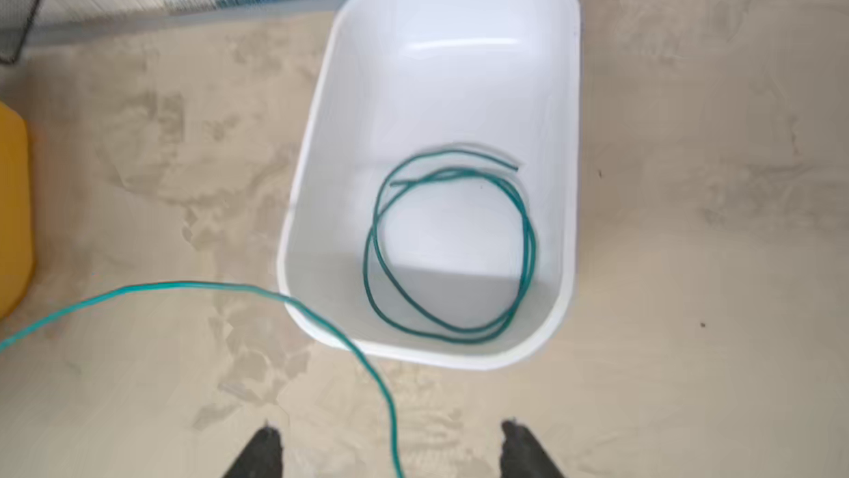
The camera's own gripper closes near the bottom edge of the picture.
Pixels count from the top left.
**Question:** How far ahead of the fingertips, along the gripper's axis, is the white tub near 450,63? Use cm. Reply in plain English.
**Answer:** Along the gripper's pointing direction, the white tub near 450,63 lies ahead of the fingertips by 30.6cm.

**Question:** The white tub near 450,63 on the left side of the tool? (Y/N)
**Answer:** N

